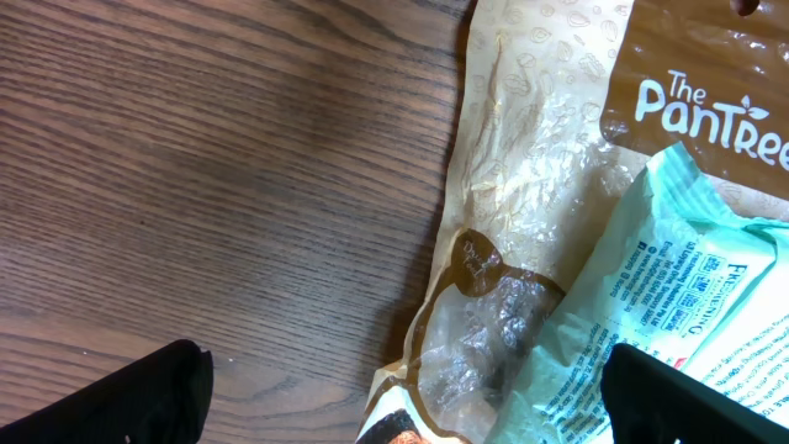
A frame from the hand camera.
Input: Along the approach vector, what's the offset from the TCP to the teal packet seen at (674, 294)?
Output: 0.7cm.
Input: Does reaching the teal packet seen at (674, 294) mean moving the hand left or right?
Output: Right.
